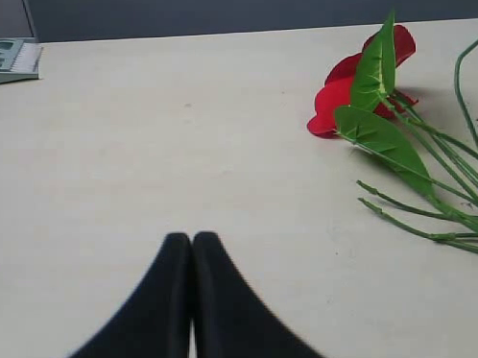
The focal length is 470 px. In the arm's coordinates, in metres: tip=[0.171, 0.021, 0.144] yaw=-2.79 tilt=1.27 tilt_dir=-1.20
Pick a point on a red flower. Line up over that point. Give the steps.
Red flower: at (333, 96)
Where the gripper would land: below the picture
Offset right in the picture ≈ 0.129 m
Offset up in the picture ≈ 0.300 m
Picture right, in the arm's axes = (cos(yaw), sin(yaw)) = (cos(-2.79), sin(-2.79)) = (-0.939, -0.344)
Picture up, in the arm's axes = (-sin(yaw), cos(yaw)) = (0.344, -0.939)
Move = offset right × picture right + offset up × picture up = 0.129 × (-0.939, -0.344) + 0.300 × (0.344, -0.939) = (-0.018, -0.326) m
New position = tip + move = (0.171, 0.021) + (-0.018, -0.326) = (0.153, -0.305) m
Length of the move = √((-0.018)² + (-0.326)²) = 0.326 m
Already lined up (within 0.02 m)? 0.326 ≥ 0.02, so no
